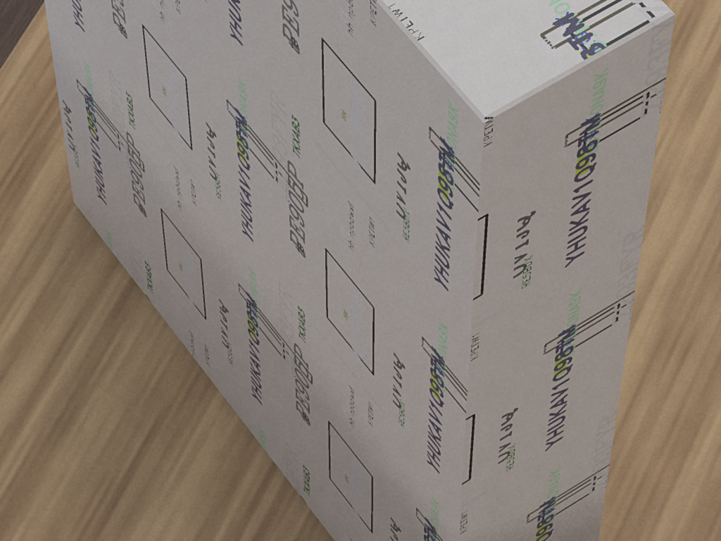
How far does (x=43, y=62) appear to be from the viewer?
962 millimetres

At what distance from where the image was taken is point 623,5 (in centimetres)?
62.3

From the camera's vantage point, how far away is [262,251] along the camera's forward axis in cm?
78.3

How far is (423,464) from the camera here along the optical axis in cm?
75.5

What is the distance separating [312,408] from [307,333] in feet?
0.121

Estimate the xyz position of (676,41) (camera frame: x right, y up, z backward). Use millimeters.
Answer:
(105, 76, -967)

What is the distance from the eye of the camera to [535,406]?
2.391 ft

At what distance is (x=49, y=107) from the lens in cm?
95.2

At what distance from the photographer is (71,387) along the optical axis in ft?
2.933

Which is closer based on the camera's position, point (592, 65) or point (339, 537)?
point (592, 65)

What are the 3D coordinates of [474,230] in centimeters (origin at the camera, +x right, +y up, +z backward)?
(2.5, 0.9, -64.2)

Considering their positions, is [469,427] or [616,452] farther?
[616,452]

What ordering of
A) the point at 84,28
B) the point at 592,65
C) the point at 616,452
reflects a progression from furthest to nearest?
1. the point at 616,452
2. the point at 84,28
3. the point at 592,65

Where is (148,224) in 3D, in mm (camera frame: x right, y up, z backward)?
(-63, 14, -867)

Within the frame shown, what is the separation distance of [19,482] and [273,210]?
163 mm

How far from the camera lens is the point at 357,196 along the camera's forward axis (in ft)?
2.286

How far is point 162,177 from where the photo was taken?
0.830 metres

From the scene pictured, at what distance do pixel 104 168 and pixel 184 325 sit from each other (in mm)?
54

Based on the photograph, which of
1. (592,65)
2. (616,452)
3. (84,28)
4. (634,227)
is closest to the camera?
(592,65)

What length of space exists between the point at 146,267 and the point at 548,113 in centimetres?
29.5

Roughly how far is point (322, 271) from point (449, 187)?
112 mm

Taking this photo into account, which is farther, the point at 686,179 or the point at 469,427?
the point at 686,179

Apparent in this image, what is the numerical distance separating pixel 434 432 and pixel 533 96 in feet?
0.479
